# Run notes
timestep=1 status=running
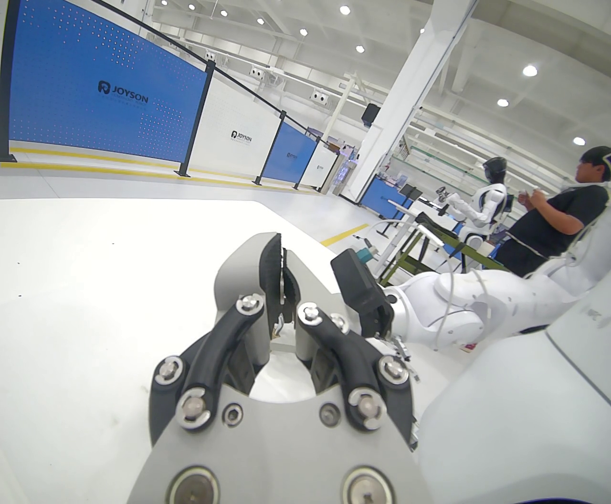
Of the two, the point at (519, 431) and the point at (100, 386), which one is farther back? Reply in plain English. Of the two, the point at (519, 431) and the point at (100, 386), the farther is the point at (519, 431).
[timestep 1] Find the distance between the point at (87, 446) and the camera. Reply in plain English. Judging by eye, the point at (87, 446) is 0.163m from the camera.
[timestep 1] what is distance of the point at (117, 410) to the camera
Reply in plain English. The z-distance from the camera to the point at (117, 410) is 0.194m.
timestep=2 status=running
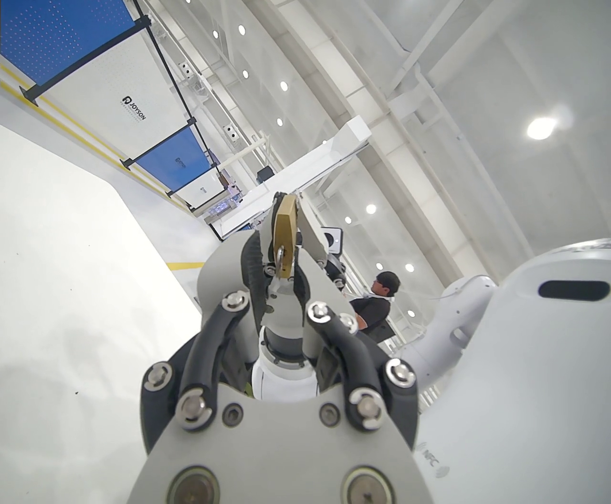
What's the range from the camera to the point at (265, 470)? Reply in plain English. The point at (265, 470) sits 0.059m from the camera.
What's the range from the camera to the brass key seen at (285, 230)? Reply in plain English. Along the camera's viewing axis, the brass key seen at (285, 230) is 0.140m out.
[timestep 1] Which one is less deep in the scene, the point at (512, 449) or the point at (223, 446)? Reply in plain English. Comparing the point at (512, 449) and the point at (223, 446), the smaller distance from the camera belongs to the point at (223, 446).
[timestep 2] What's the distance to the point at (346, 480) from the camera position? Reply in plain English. Relative to the camera, the point at (346, 480) sits at a depth of 0.056m.
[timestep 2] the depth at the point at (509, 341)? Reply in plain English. Along the camera's viewing axis, the point at (509, 341) is 0.276m out.
